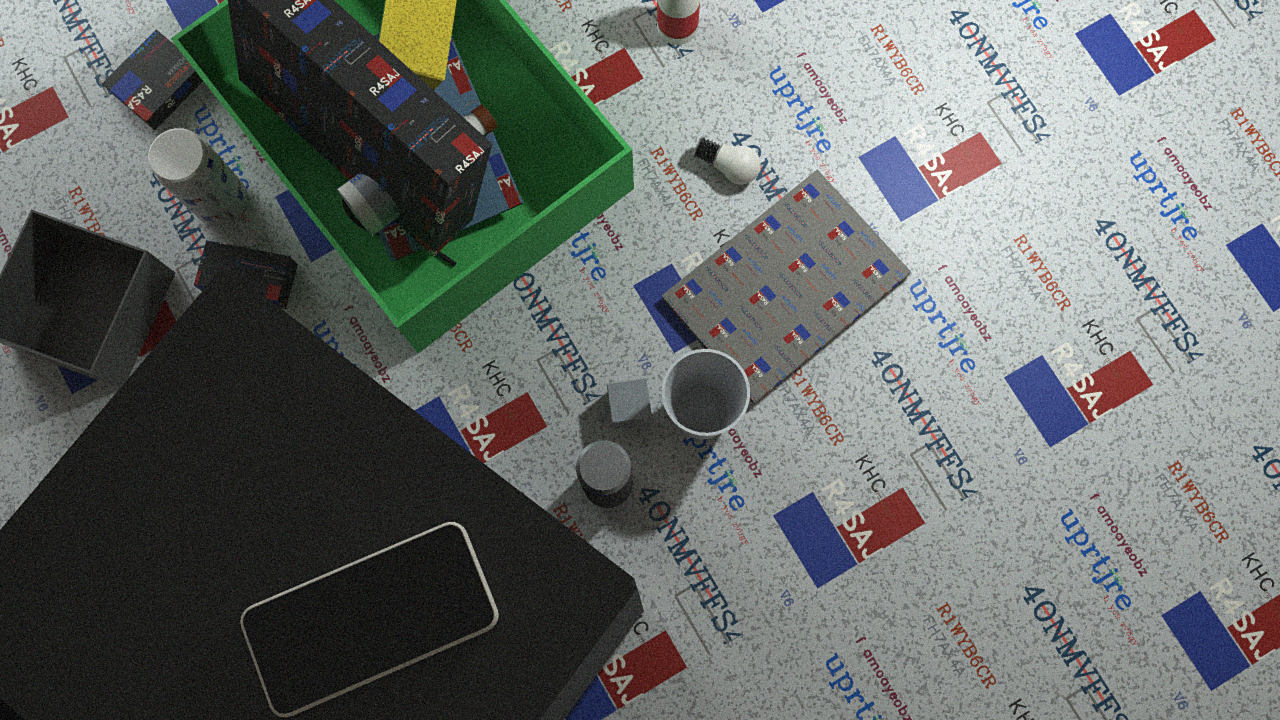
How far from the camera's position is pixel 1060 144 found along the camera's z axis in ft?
4.817

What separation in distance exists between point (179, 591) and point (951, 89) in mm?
1039

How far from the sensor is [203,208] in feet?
4.578

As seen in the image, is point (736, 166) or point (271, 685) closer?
point (271, 685)

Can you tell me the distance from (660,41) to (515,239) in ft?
1.085

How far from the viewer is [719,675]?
1351mm

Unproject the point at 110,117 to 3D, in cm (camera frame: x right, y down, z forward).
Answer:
(-59.9, -27.4, 148.6)

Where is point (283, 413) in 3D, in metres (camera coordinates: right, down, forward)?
(-0.219, 0.033, 0.806)

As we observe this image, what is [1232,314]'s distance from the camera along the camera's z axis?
142.6 cm

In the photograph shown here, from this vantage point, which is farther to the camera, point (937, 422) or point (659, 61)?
point (659, 61)

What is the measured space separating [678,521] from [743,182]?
376 mm

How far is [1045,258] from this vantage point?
1.441 m

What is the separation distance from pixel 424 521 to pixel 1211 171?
3.483 ft

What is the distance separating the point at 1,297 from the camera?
1373 mm

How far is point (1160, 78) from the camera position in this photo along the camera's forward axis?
1.484 metres

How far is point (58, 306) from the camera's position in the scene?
4.713 ft

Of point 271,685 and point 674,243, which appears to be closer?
point 271,685
